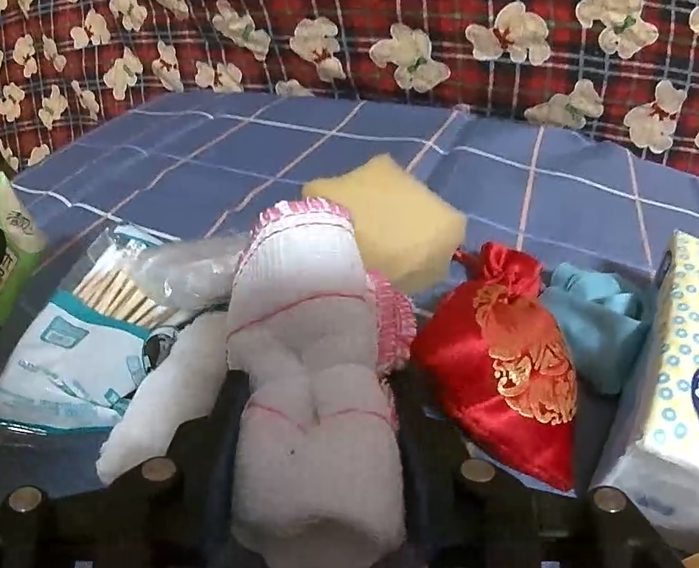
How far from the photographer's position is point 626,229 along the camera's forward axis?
0.267 meters

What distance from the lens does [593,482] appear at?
0.134 m

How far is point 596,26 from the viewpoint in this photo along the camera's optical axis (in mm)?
298

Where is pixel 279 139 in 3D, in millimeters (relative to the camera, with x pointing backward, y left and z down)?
(-374, 60, -124)

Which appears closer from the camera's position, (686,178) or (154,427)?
(154,427)

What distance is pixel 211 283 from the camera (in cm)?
16.9

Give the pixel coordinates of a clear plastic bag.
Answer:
(191, 264)

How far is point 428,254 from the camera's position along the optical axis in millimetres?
195

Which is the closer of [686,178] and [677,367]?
[677,367]

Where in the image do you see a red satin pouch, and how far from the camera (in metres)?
(504,356), 0.144 metres

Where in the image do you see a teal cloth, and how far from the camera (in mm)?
[600,319], 174 mm

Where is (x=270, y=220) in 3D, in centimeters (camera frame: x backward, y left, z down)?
(-12.5, 2.2, -1.8)

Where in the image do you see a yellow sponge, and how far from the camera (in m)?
[390, 216], 0.199 m

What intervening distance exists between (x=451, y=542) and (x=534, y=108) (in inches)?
15.98

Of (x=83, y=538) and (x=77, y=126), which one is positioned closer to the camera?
(x=83, y=538)

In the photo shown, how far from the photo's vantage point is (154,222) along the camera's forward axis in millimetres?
279

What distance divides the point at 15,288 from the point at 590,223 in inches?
13.08

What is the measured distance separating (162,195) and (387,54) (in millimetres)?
248

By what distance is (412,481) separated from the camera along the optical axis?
81 mm

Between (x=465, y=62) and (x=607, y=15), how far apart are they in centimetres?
14.2

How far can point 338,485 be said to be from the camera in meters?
0.080
